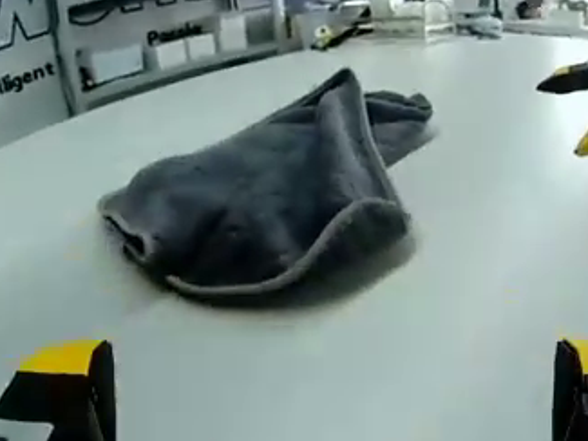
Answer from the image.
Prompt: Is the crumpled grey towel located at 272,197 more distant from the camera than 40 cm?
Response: No.

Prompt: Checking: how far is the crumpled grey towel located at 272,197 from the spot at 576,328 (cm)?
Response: Roughly 21.4 cm.

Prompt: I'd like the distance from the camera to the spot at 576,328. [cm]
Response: Roughly 15.4 cm.

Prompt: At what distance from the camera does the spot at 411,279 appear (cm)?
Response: Roughly 21.8 cm.

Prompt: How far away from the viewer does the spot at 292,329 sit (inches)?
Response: Roughly 7.8 in.

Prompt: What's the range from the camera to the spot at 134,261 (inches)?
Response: Roughly 10.8 in.

